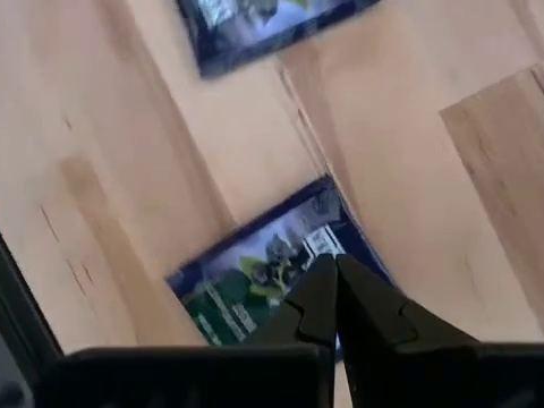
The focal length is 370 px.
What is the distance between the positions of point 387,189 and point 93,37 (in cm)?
13.3

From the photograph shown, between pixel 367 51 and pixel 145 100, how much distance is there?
9.0cm

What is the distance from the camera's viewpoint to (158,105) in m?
0.153

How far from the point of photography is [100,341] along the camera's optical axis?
16.5 centimetres

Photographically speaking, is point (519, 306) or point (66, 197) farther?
point (66, 197)

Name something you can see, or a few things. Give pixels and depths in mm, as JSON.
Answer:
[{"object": "dark packet", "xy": [241, 282], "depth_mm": 149}]

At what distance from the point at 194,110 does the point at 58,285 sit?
0.096 metres

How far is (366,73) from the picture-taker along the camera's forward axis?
0.137 meters

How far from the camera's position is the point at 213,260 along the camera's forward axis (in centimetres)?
15.2

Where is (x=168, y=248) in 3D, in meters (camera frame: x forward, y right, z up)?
(0.156, -0.042, -0.019)

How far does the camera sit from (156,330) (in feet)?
0.524

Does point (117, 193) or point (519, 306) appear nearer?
point (519, 306)

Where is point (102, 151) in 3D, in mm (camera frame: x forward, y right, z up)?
(159, -70, 22)

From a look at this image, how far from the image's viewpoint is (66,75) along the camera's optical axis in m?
0.159

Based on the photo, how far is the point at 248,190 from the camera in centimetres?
14.8

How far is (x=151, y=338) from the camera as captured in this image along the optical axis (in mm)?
161

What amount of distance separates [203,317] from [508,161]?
13.4cm
